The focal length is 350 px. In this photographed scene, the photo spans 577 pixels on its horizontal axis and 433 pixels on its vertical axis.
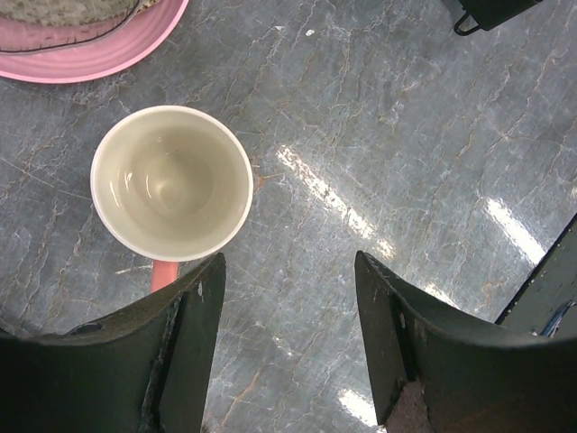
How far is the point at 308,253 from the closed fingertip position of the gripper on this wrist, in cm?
17.2

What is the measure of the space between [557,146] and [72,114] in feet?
1.56

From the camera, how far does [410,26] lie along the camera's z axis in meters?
0.33

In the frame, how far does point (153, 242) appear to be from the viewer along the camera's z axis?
0.648ft

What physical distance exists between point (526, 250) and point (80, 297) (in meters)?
0.44

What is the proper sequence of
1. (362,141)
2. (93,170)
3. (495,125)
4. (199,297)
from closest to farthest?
(199,297), (93,170), (362,141), (495,125)

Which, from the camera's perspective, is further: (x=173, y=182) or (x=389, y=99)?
(x=389, y=99)

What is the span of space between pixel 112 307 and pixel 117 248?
0.05 metres

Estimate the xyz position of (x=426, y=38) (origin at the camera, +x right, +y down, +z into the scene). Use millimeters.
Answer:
(127, -171, 333)

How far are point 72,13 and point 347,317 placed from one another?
1.067 feet

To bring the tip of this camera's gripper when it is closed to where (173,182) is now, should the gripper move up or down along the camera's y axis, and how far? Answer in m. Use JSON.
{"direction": "up", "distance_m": 0.047}

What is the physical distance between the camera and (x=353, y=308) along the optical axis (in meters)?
0.34

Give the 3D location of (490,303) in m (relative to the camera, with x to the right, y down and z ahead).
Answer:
(0.216, 0.094, 0.384)

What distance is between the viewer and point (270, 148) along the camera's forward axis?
0.30 metres

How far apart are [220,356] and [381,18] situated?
0.34 metres

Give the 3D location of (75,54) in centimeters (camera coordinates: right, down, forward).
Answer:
(-14.8, -11.1, 23.7)

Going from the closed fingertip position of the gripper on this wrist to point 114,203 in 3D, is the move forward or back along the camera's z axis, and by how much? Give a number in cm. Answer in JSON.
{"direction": "forward", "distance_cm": 3.9}

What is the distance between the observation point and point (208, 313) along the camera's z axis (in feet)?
0.39

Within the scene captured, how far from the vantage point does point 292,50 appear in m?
0.30

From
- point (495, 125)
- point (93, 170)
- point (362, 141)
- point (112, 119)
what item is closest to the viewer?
point (93, 170)

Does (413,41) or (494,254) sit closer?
(413,41)

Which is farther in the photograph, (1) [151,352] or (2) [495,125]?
(2) [495,125]

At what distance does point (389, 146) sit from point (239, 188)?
0.595ft

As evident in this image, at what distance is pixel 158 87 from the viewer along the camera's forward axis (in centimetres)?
27.3

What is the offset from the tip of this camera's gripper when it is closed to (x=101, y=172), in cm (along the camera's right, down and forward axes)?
(-9.5, -4.1, 2.7)

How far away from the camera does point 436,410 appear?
6.8 centimetres

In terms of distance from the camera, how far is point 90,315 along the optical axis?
0.899 feet
